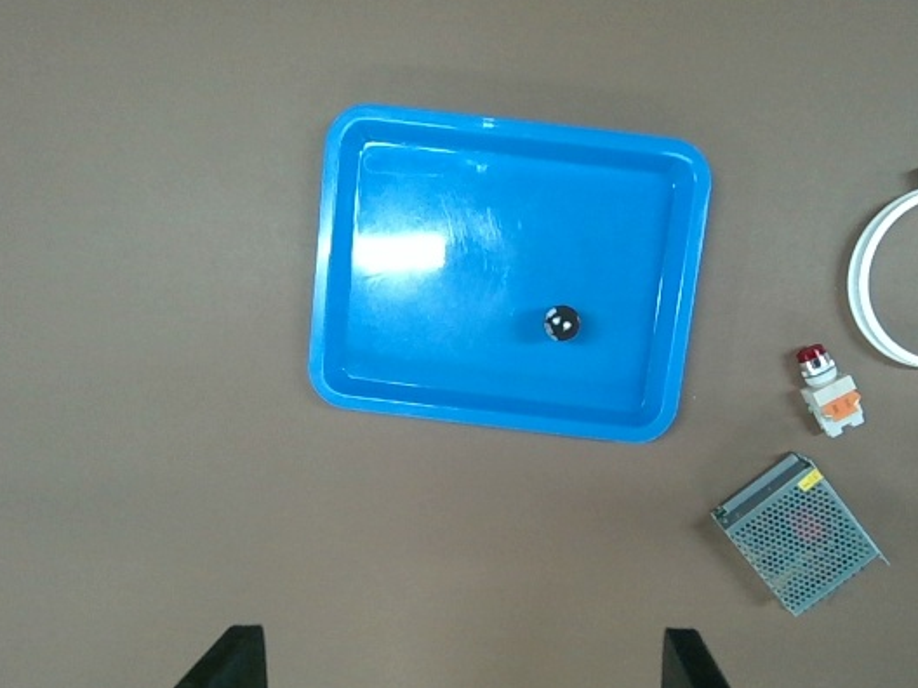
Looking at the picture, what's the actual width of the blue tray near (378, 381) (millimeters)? 333 millimeters
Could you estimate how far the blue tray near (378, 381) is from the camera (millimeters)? 630 millimeters
